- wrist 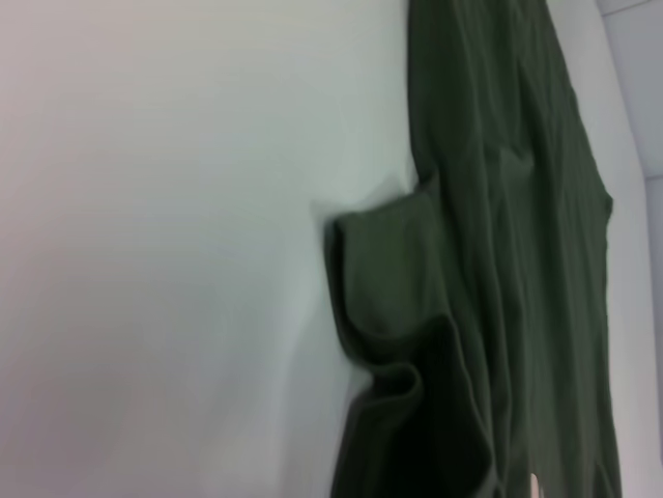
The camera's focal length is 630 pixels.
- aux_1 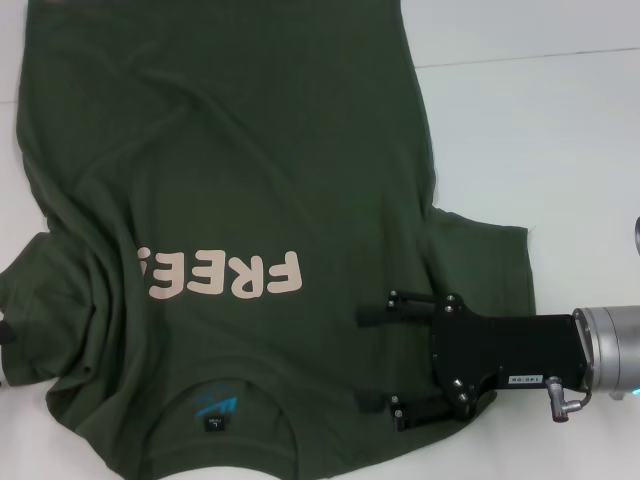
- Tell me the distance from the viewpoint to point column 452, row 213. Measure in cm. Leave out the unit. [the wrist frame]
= 29.5
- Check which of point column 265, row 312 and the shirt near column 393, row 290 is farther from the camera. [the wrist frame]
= shirt near column 393, row 290
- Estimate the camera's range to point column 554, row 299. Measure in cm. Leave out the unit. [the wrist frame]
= 46.9
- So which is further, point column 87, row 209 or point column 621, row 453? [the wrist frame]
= point column 621, row 453
